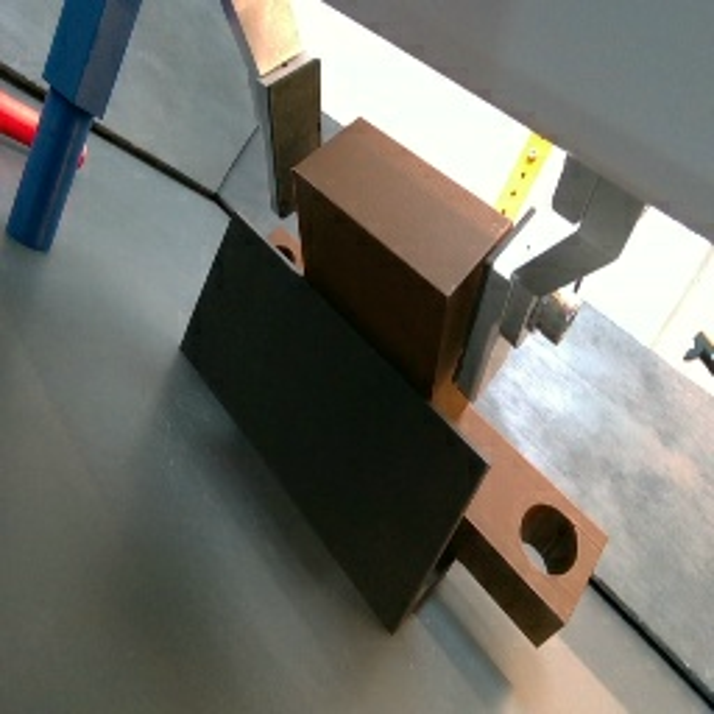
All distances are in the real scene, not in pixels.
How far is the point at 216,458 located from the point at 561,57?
122mm

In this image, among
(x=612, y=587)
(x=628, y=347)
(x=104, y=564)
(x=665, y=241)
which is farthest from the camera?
(x=665, y=241)

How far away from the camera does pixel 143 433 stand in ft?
0.418

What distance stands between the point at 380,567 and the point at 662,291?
534mm

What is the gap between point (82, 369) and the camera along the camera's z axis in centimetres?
13.1

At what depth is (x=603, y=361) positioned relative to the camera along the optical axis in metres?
0.400

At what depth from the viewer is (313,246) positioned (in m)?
0.144

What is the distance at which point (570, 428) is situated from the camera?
36.2 centimetres

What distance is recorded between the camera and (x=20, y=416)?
0.340 ft

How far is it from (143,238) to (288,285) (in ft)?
0.465

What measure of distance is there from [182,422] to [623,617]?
0.312 m

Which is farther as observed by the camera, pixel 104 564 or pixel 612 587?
pixel 612 587

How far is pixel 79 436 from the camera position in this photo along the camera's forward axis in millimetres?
111

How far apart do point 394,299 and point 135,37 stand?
0.425 metres

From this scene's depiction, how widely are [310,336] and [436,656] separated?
0.287ft

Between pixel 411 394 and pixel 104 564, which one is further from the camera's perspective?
pixel 411 394

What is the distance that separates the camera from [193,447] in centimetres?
13.7

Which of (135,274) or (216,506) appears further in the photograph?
(135,274)

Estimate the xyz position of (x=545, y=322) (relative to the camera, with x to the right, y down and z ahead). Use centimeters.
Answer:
(4.6, -0.7, 10.3)

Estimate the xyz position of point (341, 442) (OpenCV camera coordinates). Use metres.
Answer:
(-0.002, 0.020, 0.143)

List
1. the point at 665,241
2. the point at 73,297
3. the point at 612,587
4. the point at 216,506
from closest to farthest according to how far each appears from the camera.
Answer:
the point at 216,506 < the point at 73,297 < the point at 612,587 < the point at 665,241

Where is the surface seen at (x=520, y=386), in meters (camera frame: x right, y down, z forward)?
(0.151, 0.017, 0.383)

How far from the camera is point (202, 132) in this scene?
48.4 cm
